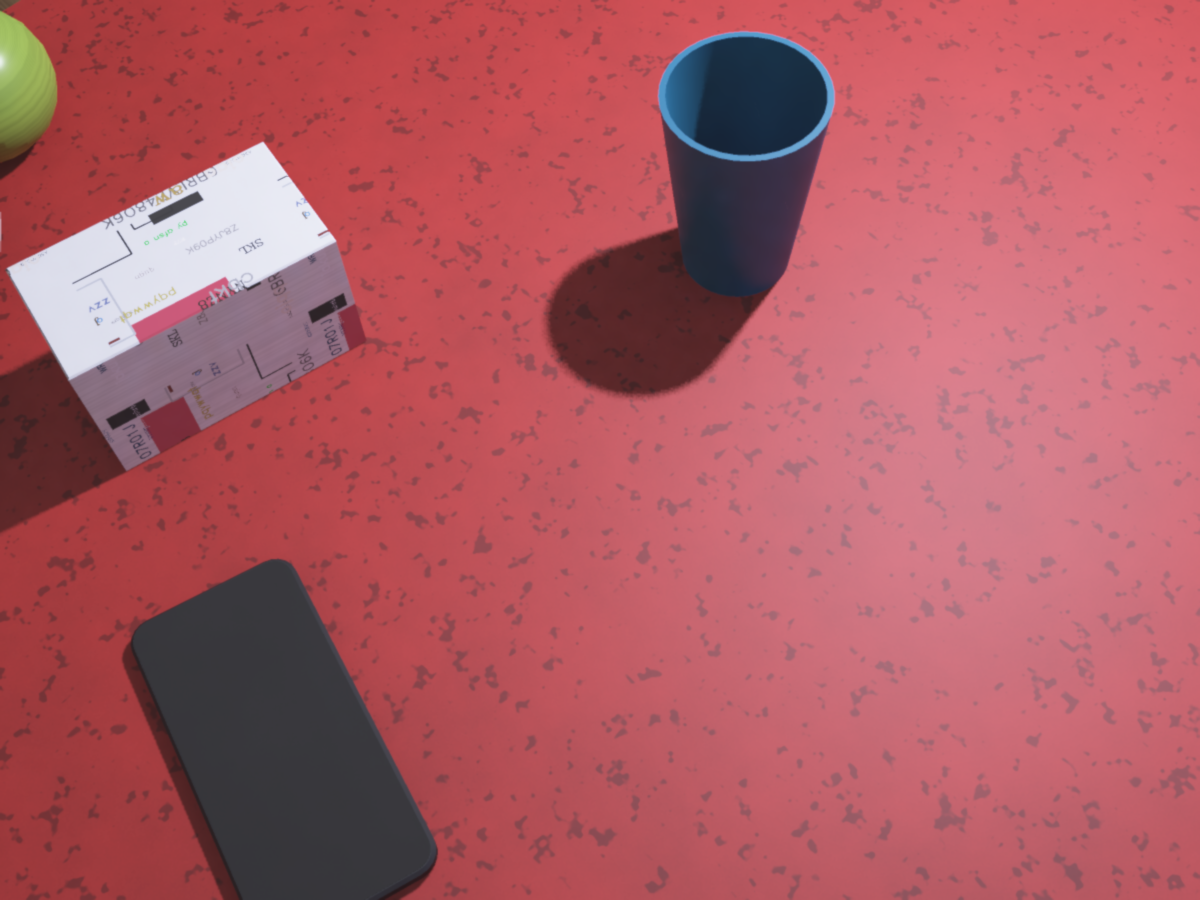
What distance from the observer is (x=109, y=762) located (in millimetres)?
604

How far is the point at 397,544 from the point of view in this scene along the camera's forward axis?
0.65 meters

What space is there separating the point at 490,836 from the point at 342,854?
0.191 feet

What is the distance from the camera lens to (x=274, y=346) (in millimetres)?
670

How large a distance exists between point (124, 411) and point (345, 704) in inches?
6.52

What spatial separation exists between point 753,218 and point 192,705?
32.0cm

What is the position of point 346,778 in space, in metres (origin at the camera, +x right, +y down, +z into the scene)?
(-0.102, 0.132, 0.588)

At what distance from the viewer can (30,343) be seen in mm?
715

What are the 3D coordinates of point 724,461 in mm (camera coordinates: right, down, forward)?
(57, 5, 665)

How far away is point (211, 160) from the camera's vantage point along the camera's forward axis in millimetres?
771

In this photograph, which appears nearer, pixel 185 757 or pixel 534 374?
pixel 185 757

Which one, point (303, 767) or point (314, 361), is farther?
point (314, 361)

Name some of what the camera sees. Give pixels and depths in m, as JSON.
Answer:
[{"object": "cup", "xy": [745, 118], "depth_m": 0.686}]

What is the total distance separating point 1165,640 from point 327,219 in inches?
17.59

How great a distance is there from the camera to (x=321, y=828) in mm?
578

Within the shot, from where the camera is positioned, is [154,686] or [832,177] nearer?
[154,686]

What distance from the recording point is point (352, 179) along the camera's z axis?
761 millimetres

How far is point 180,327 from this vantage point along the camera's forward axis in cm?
62.5
